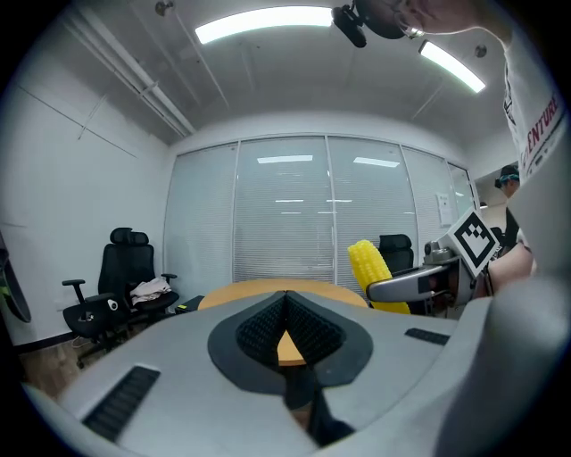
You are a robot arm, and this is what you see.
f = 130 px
<question>Of the surface at (x=300, y=119) and the corn cob at (x=372, y=267), which one is farther from the camera?</question>
<answer>The surface at (x=300, y=119), by depth.</answer>
<question>How far from the camera would you say the surface at (x=175, y=136) is (meters)?</question>
<answer>1.67 m or so.</answer>
<question>Work out how far the surface at (x=214, y=260) is from the camera's viewpoint. Give it in meters.</question>
<answer>I'd estimate 1.42 m.</answer>
